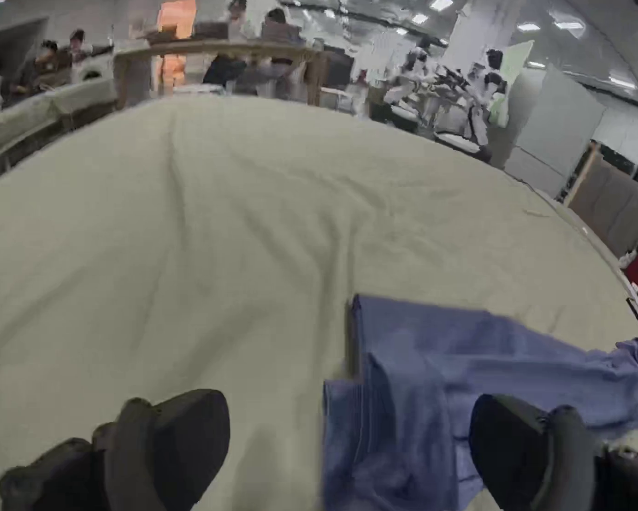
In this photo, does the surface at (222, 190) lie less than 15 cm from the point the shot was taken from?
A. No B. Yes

A

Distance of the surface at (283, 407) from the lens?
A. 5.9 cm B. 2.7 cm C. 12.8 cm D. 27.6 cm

C

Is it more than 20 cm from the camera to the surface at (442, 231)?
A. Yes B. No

A

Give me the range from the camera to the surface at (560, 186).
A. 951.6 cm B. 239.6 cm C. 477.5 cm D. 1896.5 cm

B

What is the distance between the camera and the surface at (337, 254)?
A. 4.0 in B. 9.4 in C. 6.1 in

B

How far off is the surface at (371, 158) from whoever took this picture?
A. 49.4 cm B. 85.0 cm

A

